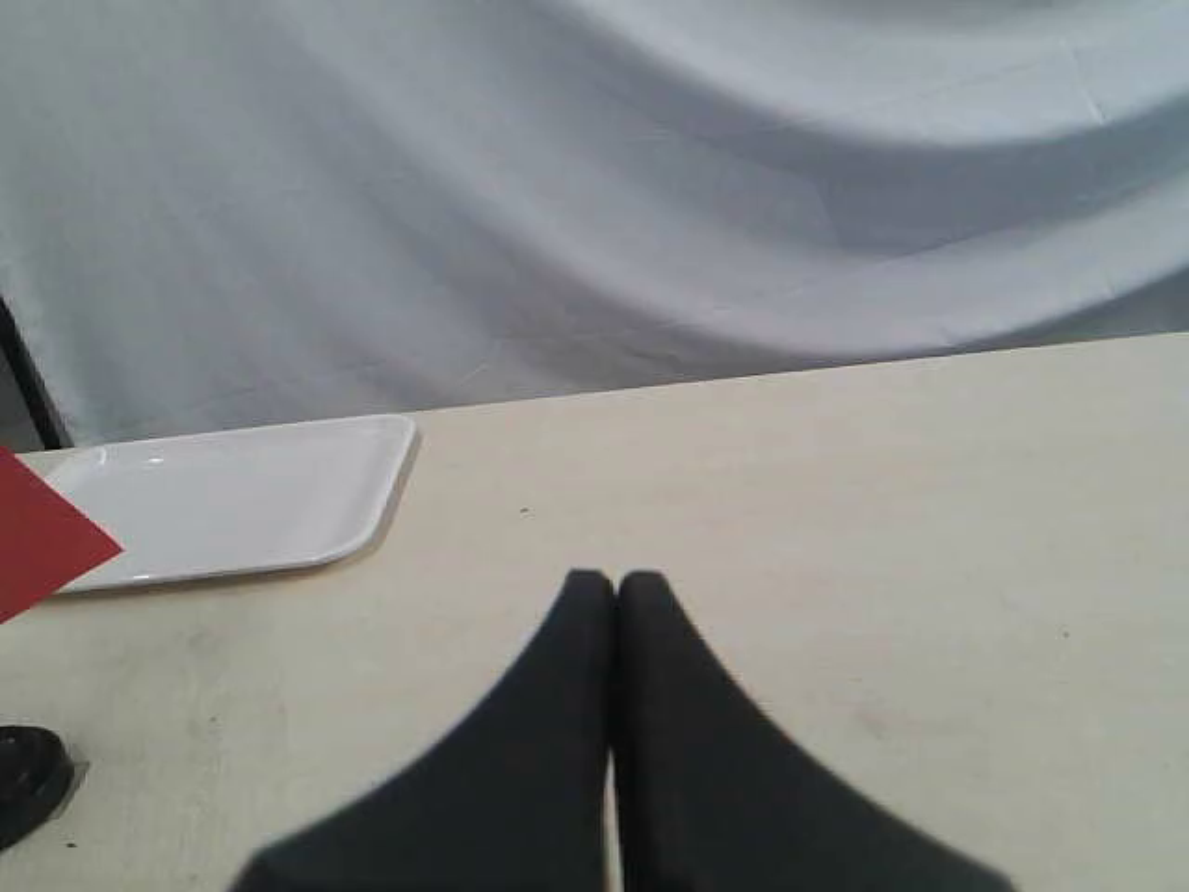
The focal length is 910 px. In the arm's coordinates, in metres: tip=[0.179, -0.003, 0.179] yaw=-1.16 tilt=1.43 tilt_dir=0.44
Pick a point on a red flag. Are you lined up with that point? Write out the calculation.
Red flag: at (38, 536)
Going straight down, the gripper lands: below the image
Offset right in the image ≈ -0.233 m
Offset up in the image ≈ 0.205 m
Image right, in the arm's axes = (cos(yaw), sin(yaw)) = (cos(-1.16), sin(-1.16)) = (0.399, -0.917)
Image up, in the arm's axes = (-sin(yaw), cos(yaw)) = (0.917, 0.399)
Move = offset right × image right + offset up × image up = -0.233 × (0.399, -0.917) + 0.205 × (0.917, 0.399) = (0.095, 0.295) m
Target = tip + move = (0.179, -0.003) + (0.095, 0.295) = (0.274, 0.292) m
Length of the move = √(0.095² + 0.295²) = 0.310 m
Lined up (within 0.02 m)? 0.310 ≥ 0.02, so no
